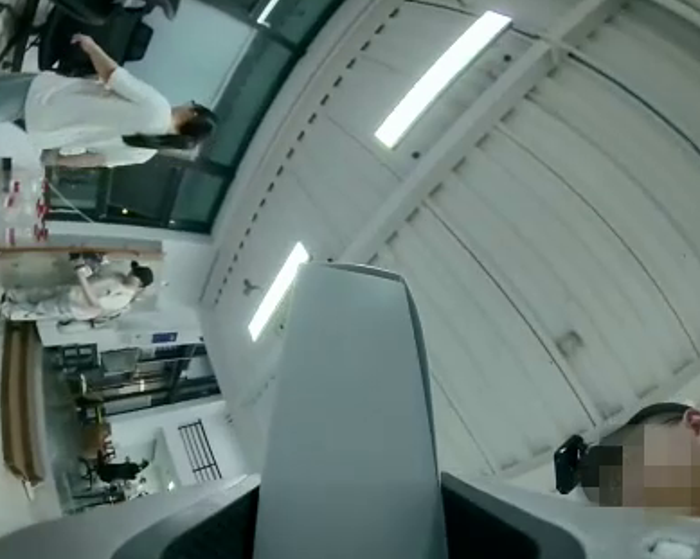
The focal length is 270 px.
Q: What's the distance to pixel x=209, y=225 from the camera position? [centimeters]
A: Depth: 454.8cm.
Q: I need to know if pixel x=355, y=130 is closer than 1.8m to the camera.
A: no
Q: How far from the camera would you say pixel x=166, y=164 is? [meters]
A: That's 3.561m.
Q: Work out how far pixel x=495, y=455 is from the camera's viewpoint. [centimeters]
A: Maybe 175.2cm.
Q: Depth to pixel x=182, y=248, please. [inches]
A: Roughly 164.1in from the viewpoint.
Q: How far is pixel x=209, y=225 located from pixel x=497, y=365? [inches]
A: Approximately 186.5in.
